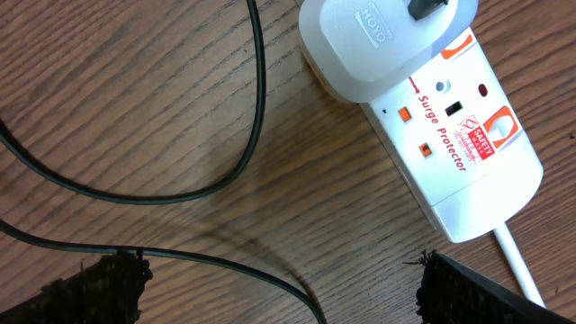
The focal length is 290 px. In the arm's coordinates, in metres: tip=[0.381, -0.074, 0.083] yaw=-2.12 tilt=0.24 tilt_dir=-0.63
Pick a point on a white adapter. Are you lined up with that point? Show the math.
White adapter: at (399, 62)
Going straight down, the gripper lands at: (283, 188)
Offset right in the image ≈ 0.043 m
Offset up in the image ≈ 0.069 m
Image right, in the arm's axes = (cos(yaw), sin(yaw)) = (cos(-2.12), sin(-2.12)) = (-0.522, -0.853)
Image up, in the arm's axes = (-sin(yaw), cos(yaw)) = (0.853, -0.522)
Move = offset right × image right + offset up × image up = 0.043 × (-0.522, -0.853) + 0.069 × (0.853, -0.522) = (0.036, -0.073) m
New position = tip + move = (0.381, -0.074) + (0.036, -0.073) = (0.417, -0.147) m
Length of the move = √(0.036² + (-0.073)²) = 0.081 m
Lined up (within 0.02 m)? 0.081 ≥ 0.02, so no
